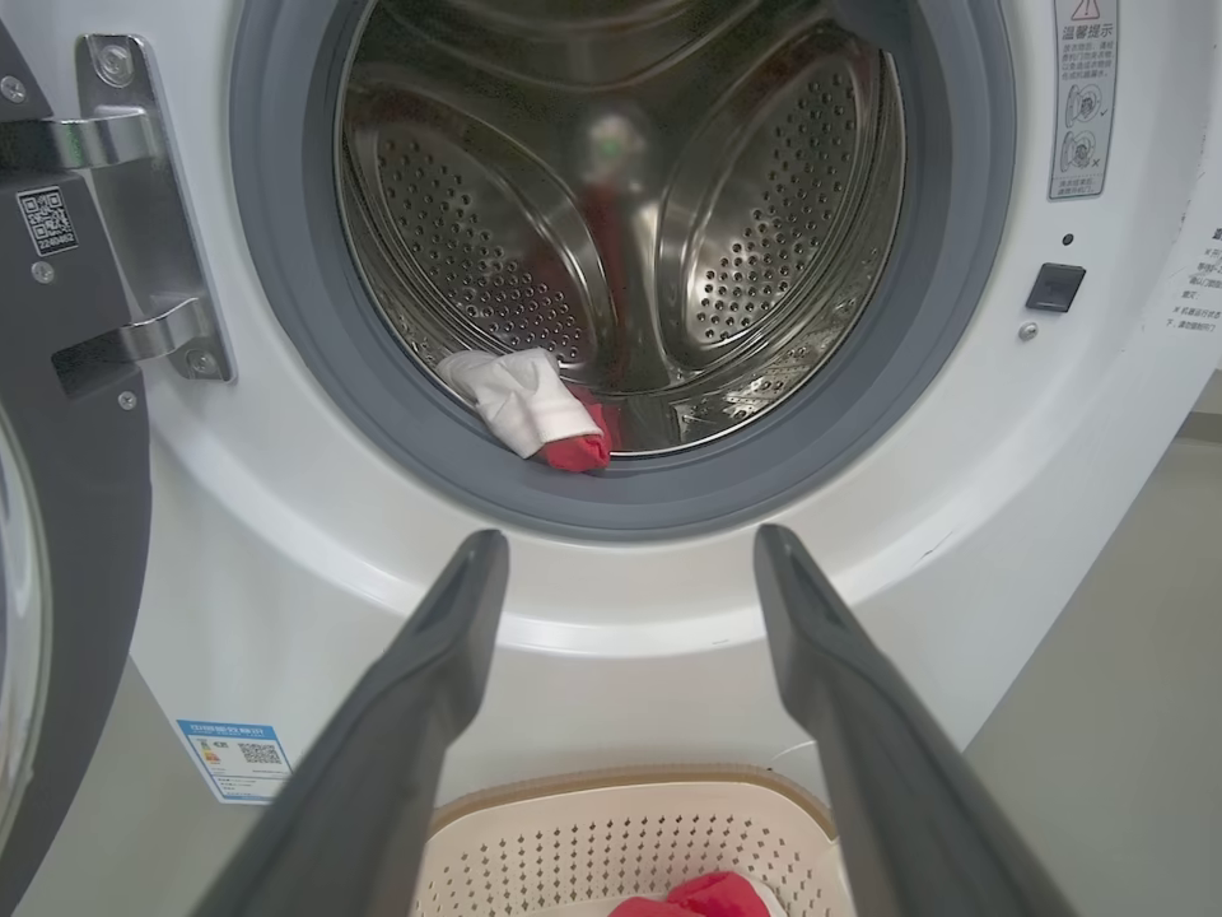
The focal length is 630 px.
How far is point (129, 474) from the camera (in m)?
0.248
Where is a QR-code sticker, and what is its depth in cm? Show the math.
Pixel: (46, 219)
Endpoints: (36, 189), (59, 253)
Apparent span = √((59 - 36)² + (253 - 189)²) = 68 px
Real span ≈ 2.1 cm
Distance from the camera = focal length × real span / apparent span = 630 × 2.1 / 68 = 19.5 cm
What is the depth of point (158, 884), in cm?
44.5
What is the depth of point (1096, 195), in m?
0.260
